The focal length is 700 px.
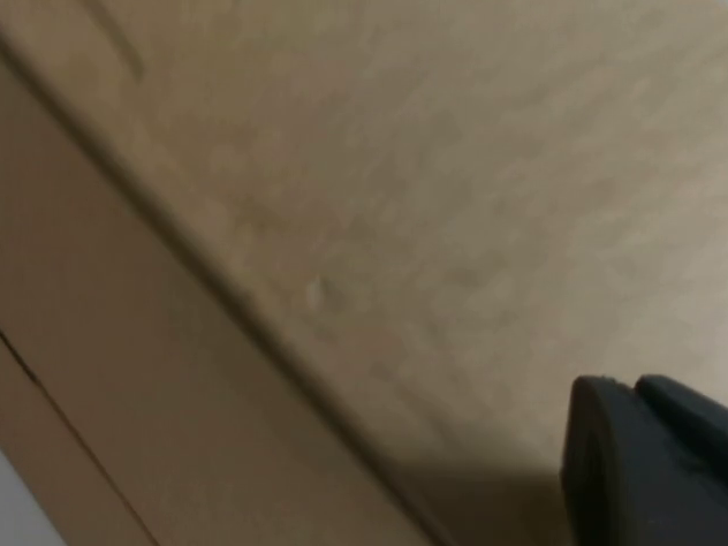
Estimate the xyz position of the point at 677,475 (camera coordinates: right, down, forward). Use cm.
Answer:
(3.4, 2.2, 7.6)

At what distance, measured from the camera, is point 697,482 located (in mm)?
75

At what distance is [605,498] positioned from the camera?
0.070 metres

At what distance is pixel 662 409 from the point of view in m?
0.097

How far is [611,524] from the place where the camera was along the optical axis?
6.2cm

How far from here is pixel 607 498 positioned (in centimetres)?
6.9

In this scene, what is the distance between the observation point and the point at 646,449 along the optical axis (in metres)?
0.083

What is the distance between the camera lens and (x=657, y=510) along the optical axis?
0.214 feet

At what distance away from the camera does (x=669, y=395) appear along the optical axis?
0.339 ft

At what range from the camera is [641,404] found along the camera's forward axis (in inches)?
3.87
